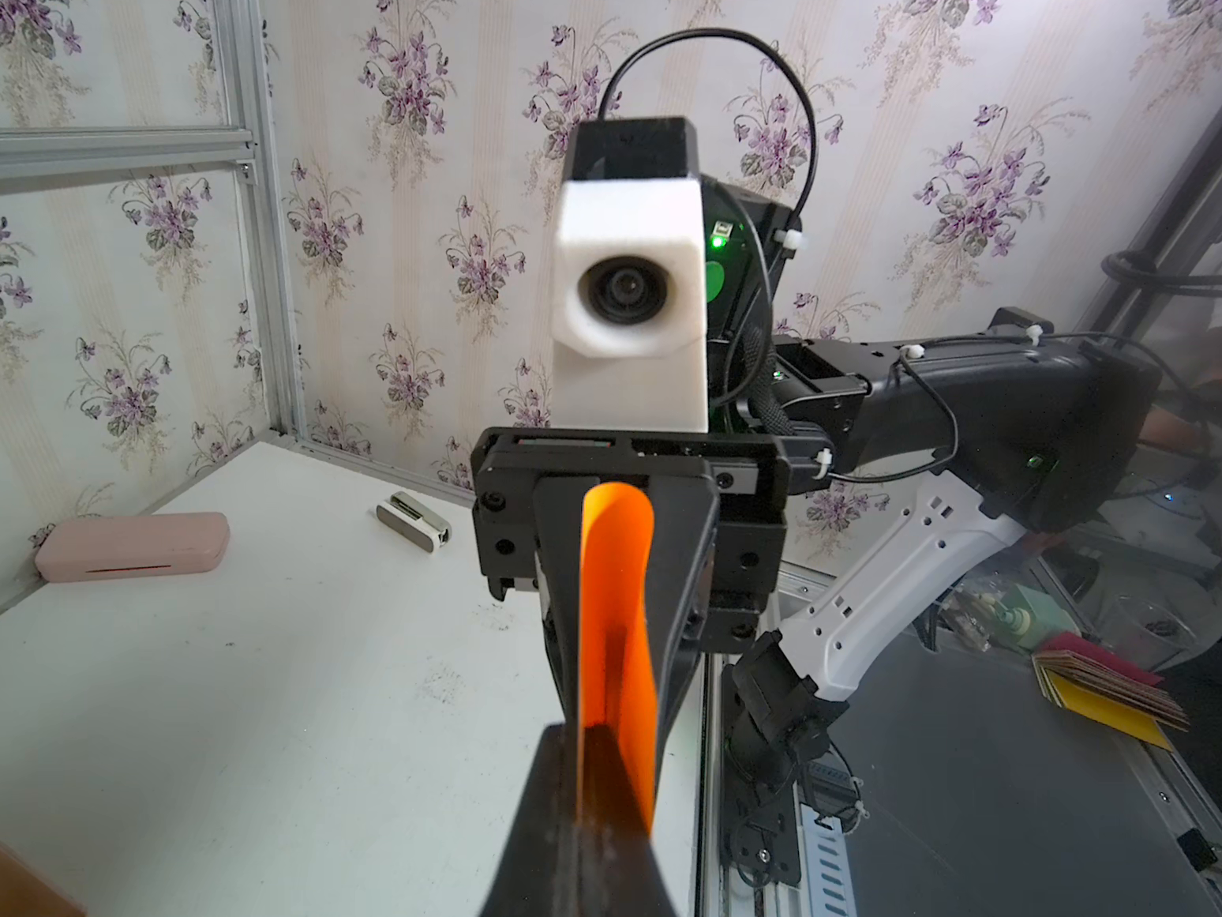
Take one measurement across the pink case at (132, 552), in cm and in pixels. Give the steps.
Physical size: about 6.9 cm
Edges: (130, 517), (134, 577)
Size in the image = sqrt((134 - 130)^2 + (577 - 517)^2) = 60 px
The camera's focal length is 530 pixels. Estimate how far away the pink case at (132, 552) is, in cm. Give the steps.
Distance from the camera = focal length * physical size / size in the image = 530 * 6.9 / 60 = 61.0 cm
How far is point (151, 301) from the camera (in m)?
0.64
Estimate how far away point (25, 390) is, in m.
0.54
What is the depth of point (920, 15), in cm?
51.5
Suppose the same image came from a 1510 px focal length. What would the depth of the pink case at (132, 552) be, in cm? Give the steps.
Distance from the camera = focal length * physical size / size in the image = 1510 * 6.9 / 60 = 173.7 cm
